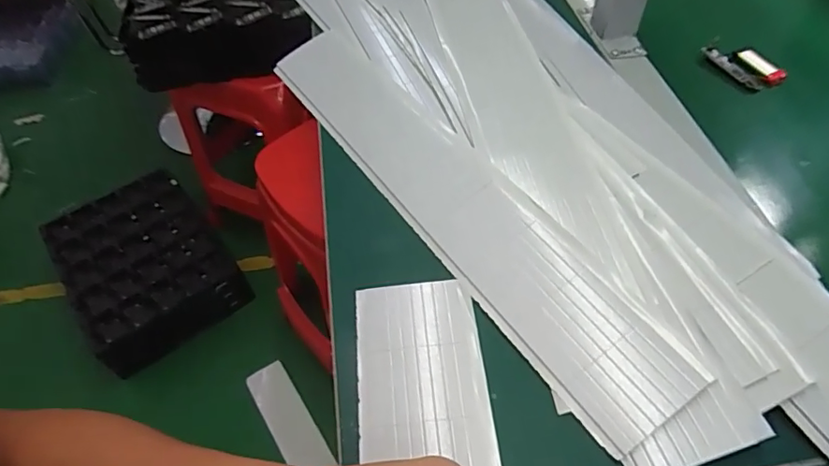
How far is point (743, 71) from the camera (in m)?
0.517
